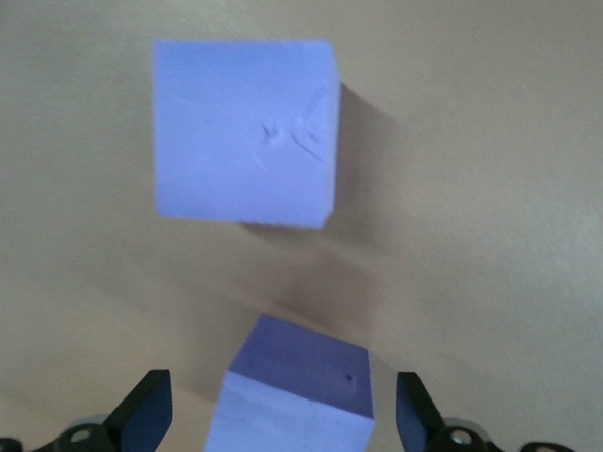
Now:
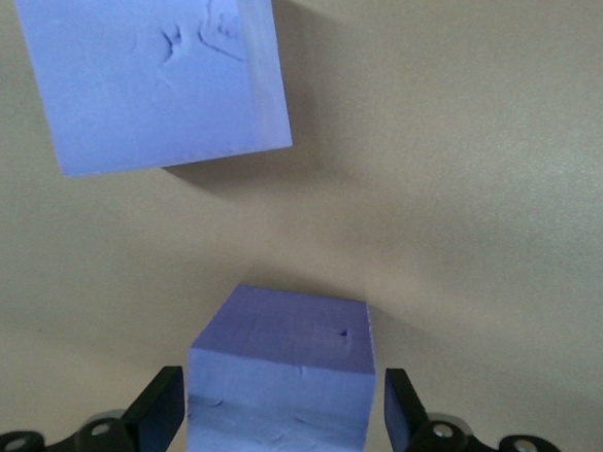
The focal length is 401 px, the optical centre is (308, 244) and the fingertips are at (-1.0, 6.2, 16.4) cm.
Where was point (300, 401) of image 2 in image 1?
[306, 429]
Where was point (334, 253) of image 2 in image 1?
[349, 304]
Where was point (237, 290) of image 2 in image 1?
[261, 320]
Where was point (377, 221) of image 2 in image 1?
[391, 283]
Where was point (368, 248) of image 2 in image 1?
[379, 304]
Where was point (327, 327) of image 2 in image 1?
[336, 369]
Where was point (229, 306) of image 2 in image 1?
[255, 335]
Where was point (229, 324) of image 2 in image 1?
[257, 353]
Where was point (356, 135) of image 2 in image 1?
[388, 212]
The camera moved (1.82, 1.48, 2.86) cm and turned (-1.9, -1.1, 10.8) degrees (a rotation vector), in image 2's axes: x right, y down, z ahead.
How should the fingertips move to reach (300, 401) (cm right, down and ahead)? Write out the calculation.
Same point in image 1: (306, 429)
Lens distortion: small
Corrected for the turn = (306, 429) rotated by (1.9, 1.1, -10.8) degrees = (347, 410)
Shift in x = 347 − 300 = 47 px
Pixels from centre = 347 − 308 = 39 px
Depth = (focal length × move right − pixels from centre × move ahead) / shift = (401 × 1.82 − 39 × 2.86) / 47 = (729.82 − 111.54) / 47 = 618.28 / 47 = 13.2 cm
Right of the camera = (x − centre x) × depth / focal length = (300 − 308) × 13.2 / 401 = -0.3 cm
Down from the camera = (y − centre y) × depth / focal length = (401 − 244) × 13.2 / 401 = 5.2 cm
Offset = (right, down, depth) − fingertips = (-0.3, 5.2, 13.2) − (-1.0, 6.2, 16.4) = (0.7, -1.0, -3.2) cm
Between the fingers? maybe
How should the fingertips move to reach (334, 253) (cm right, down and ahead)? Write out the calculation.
Same point in image 1: (349, 304)
Lens distortion: small
Corrected for the turn = (349, 304) rotated by (1.9, 1.1, -10.8) degrees = (366, 281)
Shift in x = 366 − 334 = 32 px
Pixels from centre = 366 − 308 = 58 px
Depth = (focal length × move right − pixels from centre × move ahead) / shift = (401 × 1.82 − 58 × 2.86) / 32 = (729.82 − 165.88) / 32 = 563.94 / 32 = 17.6 cm
Right of the camera = (x − centre x) × depth / focal length = (334 − 308) × 17.6 / 401 = 1.1 cm
Down from the camera = (y − centre y) × depth / focal length = (253 − 244) × 17.6 / 401 = 0.4 cm
Offset = (right, down, depth) − fingertips = (1.1, 0.4, 17.6) − (-1.0, 6.2, 16.4) = (2.1, -5.8, 1.2) cm
Between the fingers? no
